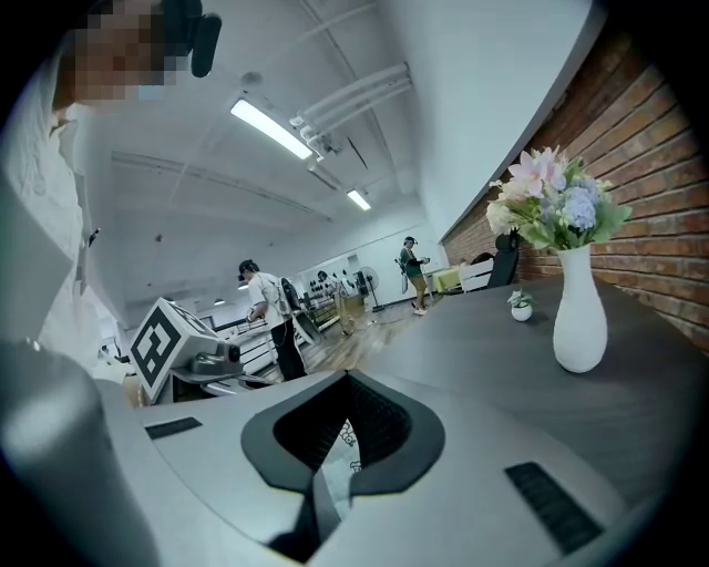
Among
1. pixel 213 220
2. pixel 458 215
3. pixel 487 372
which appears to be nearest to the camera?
pixel 487 372

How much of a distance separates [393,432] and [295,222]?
5.332m

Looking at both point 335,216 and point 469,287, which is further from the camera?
point 335,216

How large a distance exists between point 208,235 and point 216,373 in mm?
4700

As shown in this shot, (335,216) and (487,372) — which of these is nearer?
(487,372)

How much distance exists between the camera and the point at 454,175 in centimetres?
143.0

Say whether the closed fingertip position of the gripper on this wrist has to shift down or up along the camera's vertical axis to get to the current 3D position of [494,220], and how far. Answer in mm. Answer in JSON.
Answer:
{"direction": "up", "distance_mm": 163}

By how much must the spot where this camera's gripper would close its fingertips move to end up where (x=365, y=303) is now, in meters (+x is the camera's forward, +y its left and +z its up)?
(5.317, -0.501, -0.495)

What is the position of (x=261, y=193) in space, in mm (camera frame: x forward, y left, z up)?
(2890, 1783, 1914)

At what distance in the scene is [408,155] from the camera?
265.7 centimetres

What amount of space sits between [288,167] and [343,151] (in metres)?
1.055

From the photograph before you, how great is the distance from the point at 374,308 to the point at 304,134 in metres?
4.565

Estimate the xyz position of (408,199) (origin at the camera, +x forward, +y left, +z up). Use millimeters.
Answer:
(4457, -1726, 2596)

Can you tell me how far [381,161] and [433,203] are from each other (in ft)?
4.391

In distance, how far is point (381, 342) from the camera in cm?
249.9

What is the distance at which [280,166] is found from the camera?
2.423 meters

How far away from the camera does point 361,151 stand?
2380mm

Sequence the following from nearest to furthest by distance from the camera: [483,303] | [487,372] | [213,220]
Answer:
[487,372] → [483,303] → [213,220]

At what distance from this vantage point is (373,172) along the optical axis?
3.072 meters

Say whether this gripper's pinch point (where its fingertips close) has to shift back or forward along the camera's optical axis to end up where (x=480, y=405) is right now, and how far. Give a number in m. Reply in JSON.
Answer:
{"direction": "forward", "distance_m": 0.089}

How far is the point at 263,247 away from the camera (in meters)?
5.009

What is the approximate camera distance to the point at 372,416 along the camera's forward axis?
7.7cm

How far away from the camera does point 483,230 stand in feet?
5.095

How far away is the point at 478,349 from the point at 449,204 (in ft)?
8.035

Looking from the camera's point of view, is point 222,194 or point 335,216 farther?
point 335,216

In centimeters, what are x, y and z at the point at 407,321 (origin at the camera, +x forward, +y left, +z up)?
(310.1, -110.9, -66.8)

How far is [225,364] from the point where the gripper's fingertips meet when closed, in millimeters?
122
